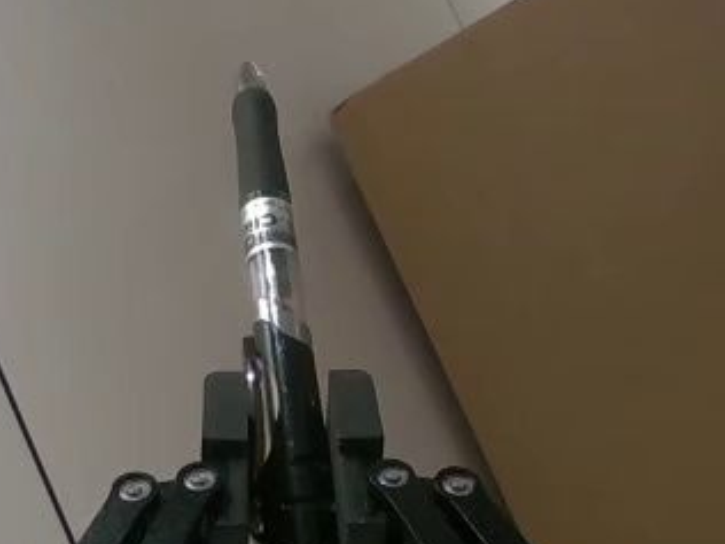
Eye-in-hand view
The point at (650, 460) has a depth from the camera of 30.5 inches.
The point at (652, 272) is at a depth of 29.0 inches.
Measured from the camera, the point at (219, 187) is 28.0 inches away.
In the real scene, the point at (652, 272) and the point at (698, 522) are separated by 8.1 inches, point to point.
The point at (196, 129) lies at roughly 28.0 inches from the camera.
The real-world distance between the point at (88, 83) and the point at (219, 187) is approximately 5.4 inches.
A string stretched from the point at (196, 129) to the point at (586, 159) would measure 12.3 inches.
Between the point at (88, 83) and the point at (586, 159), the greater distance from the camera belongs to the point at (586, 159).
